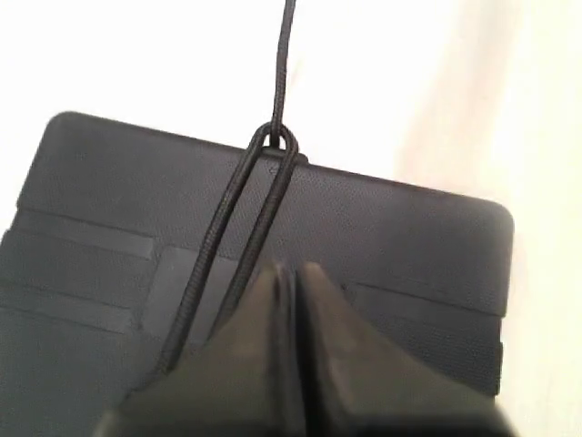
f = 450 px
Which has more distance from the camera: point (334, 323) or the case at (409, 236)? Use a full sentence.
Ranking the case at (409, 236) and point (334, 323) by depth, the farther comes out as the case at (409, 236).
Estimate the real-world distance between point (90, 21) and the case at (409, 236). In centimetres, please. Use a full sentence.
Measured point to point, point (90, 21) and the case at (409, 236) are 27.8 centimetres apart.
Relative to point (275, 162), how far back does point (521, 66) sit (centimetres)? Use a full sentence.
Along the optical axis, point (521, 66) is offset behind point (275, 162) by 7.6 centimetres.
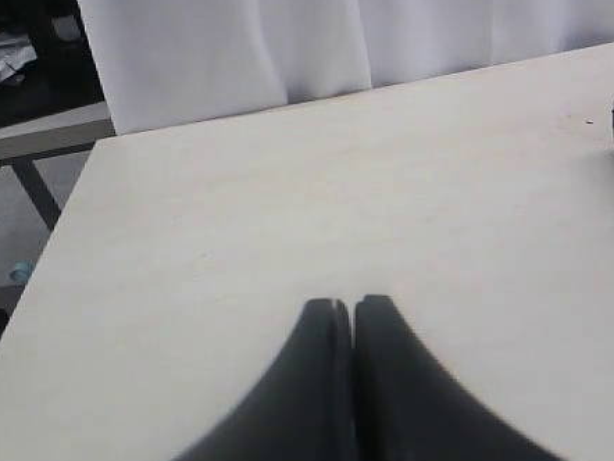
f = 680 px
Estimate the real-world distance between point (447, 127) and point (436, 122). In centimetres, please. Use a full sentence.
Measured point to point, point (447, 127) and point (436, 122) are 1.3 centimetres apart.
